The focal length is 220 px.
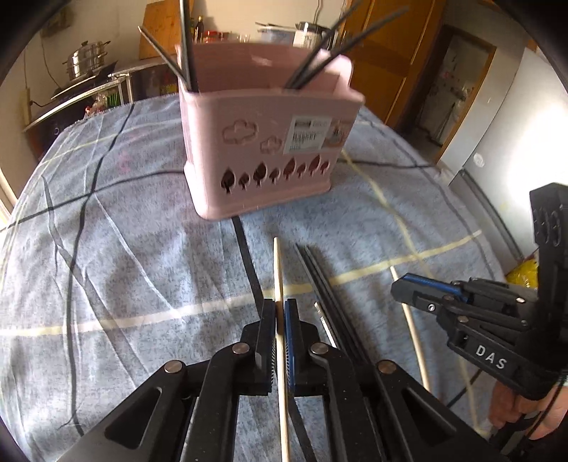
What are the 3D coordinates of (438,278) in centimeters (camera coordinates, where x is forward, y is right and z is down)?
(19.0, 17.0, 3.2)

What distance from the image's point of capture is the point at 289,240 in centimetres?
18.3

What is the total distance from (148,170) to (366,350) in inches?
10.88

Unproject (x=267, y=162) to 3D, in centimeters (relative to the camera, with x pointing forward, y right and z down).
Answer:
(16.6, -1.1, -6.9)

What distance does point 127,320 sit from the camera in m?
0.121

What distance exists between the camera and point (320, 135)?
0.537 feet

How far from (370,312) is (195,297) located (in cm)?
13.4

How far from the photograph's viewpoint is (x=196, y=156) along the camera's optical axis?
140 millimetres

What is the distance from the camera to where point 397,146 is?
348 mm

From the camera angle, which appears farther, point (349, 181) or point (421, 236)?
point (349, 181)

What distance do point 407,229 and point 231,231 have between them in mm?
188

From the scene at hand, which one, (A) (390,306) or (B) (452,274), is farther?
(B) (452,274)

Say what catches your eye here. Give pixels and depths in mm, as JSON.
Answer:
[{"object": "pink utensil basket", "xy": [262, 142], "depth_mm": 146}, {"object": "pale wooden chopstick", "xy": [279, 269], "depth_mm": 146}]

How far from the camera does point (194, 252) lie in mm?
160

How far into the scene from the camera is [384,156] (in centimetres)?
30.8

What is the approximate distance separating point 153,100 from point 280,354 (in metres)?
0.500

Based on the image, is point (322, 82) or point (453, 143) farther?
point (453, 143)

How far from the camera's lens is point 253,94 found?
10.8cm
